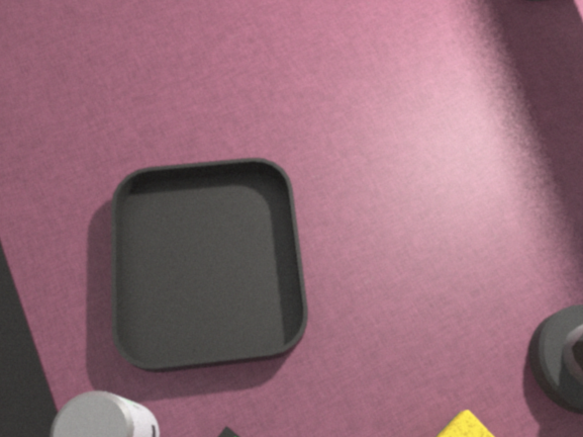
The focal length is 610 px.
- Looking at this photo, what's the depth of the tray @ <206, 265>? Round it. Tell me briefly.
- The tray @ <206, 265> lies at roughly 26 inches from the camera.
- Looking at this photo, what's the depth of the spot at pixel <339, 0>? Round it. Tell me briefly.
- The spot at pixel <339, 0> lies at roughly 32 inches from the camera.
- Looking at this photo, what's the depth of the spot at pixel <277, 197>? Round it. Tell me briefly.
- The spot at pixel <277, 197> lies at roughly 27 inches from the camera.
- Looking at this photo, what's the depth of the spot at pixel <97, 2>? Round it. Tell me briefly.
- The spot at pixel <97, 2> lies at roughly 31 inches from the camera.
